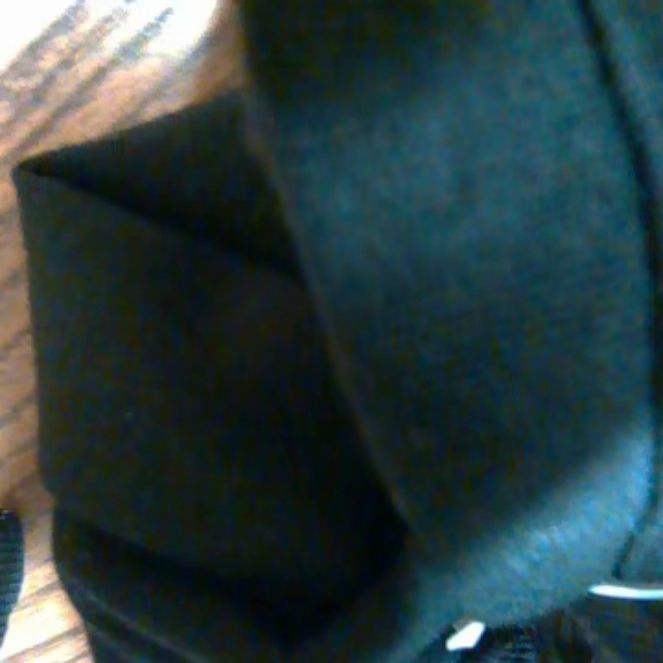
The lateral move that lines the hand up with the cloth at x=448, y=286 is 0.021 m to the right.
